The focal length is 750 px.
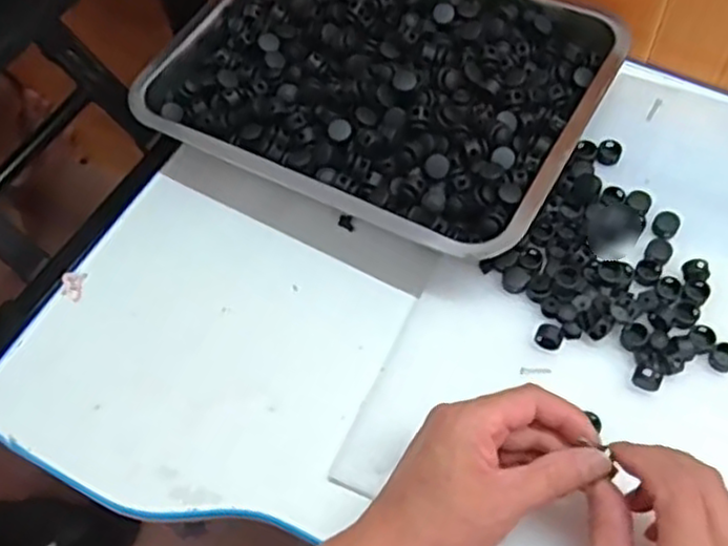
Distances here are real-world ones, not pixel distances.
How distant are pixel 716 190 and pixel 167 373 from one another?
0.404 metres

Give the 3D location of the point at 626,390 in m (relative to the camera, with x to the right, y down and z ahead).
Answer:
(0.164, 0.073, 0.456)

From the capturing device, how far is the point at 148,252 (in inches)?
21.51

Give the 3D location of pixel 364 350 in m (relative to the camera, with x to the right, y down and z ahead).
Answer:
(0.000, 0.052, 0.499)

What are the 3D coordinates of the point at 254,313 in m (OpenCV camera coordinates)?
(-0.075, 0.029, 0.520)

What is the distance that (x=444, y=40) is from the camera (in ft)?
1.855

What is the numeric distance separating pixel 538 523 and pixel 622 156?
273 millimetres

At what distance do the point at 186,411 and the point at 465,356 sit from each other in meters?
0.186

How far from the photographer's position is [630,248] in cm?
50.1

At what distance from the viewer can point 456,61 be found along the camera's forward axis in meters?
0.552

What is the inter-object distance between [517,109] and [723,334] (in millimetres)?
207

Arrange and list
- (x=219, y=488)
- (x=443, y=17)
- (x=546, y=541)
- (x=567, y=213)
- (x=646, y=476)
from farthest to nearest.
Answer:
(x=443, y=17), (x=567, y=213), (x=219, y=488), (x=546, y=541), (x=646, y=476)

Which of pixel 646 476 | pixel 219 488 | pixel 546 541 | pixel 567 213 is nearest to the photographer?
pixel 646 476

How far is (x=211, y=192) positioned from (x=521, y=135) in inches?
9.13

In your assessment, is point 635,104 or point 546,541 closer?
point 546,541

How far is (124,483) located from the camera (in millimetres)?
466

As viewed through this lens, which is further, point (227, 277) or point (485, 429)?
point (227, 277)

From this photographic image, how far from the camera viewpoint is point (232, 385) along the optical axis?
496 millimetres

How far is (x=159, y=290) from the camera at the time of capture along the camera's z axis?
1.748 feet

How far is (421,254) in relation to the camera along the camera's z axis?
523 millimetres

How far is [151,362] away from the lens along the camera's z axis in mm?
510

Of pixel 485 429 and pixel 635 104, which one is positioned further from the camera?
pixel 635 104

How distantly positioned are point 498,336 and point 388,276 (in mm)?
89
